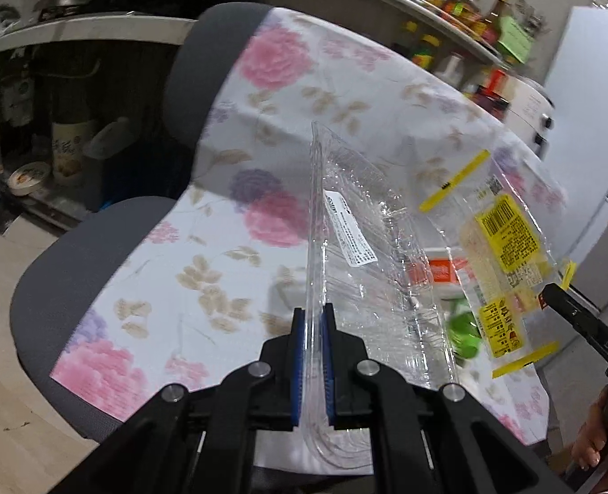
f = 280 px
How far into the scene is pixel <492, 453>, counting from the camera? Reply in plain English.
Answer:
Measured from the camera, pixel <492, 453> is 4.1 cm away.
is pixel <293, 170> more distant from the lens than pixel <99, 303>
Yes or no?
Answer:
yes
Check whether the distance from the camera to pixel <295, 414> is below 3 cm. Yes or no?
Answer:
no
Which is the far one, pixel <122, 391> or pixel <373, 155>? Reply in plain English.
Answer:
Looking at pixel <122, 391> and pixel <373, 155>, the one further back is pixel <373, 155>.
